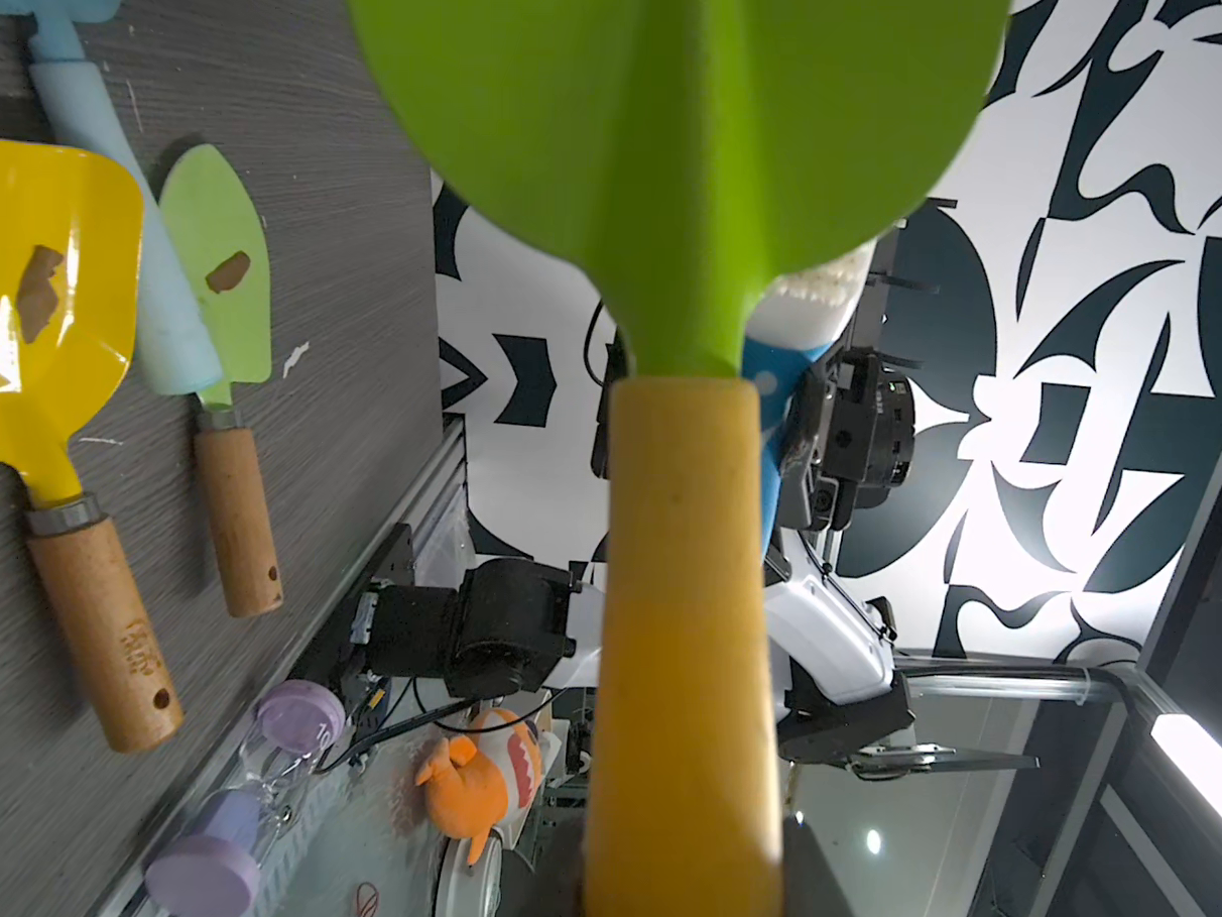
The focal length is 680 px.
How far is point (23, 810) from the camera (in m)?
0.228
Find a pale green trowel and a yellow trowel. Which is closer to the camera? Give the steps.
Pale green trowel: at (211, 214), depth ≈ 29.7 cm
Yellow trowel: at (42, 206), depth ≈ 20.2 cm
Comparison: 20.2 < 29.7
Closer to the camera: yellow trowel
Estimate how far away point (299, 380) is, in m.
0.400
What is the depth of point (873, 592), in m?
0.860
